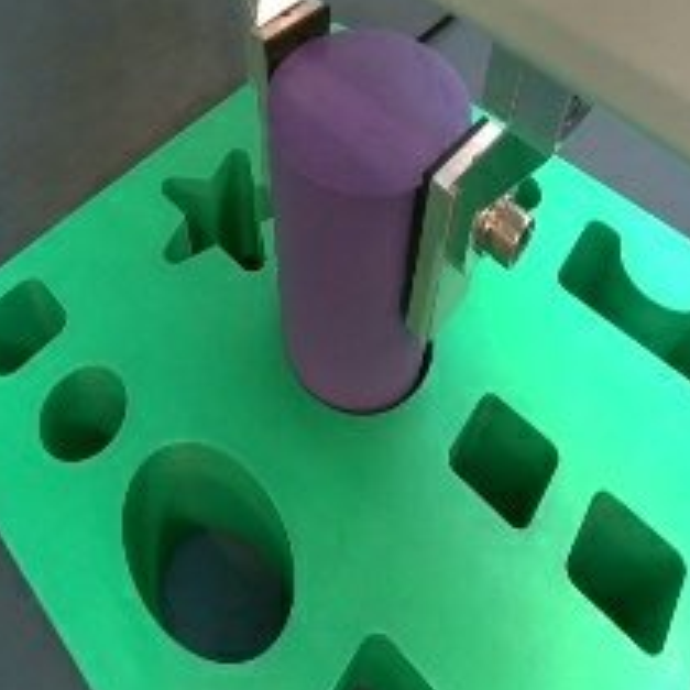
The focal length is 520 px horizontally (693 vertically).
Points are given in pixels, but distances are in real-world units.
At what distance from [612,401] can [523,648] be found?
0.076m

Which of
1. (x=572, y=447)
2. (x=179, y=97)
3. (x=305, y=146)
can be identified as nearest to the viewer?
(x=305, y=146)

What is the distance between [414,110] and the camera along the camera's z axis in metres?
0.124

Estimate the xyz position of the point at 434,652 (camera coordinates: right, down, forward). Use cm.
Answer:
(2.4, 6.1, 13.8)

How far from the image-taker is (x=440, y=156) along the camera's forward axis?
11.4 cm

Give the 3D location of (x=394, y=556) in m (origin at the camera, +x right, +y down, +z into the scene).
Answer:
(0.014, 0.045, 0.149)

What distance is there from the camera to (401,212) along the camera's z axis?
0.375 feet

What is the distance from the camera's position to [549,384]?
0.182 m

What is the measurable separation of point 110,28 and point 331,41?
0.537 ft

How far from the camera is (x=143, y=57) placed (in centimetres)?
25.6

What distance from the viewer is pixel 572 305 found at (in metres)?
0.200

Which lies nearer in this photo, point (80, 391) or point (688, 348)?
point (80, 391)

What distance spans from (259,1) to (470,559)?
0.127 meters

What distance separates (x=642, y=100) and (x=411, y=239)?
0.200 ft

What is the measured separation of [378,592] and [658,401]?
0.112m

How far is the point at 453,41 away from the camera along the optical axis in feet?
1.235

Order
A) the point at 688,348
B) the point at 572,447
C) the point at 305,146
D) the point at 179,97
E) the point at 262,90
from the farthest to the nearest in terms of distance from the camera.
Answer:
the point at 179,97
the point at 688,348
the point at 572,447
the point at 262,90
the point at 305,146

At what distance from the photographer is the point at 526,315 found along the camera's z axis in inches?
7.70

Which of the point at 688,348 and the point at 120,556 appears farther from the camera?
the point at 688,348

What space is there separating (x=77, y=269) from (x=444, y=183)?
0.148m

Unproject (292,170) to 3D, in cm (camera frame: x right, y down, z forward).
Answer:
(-1.2, -2.9, 11.5)

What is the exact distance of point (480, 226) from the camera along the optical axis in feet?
0.371
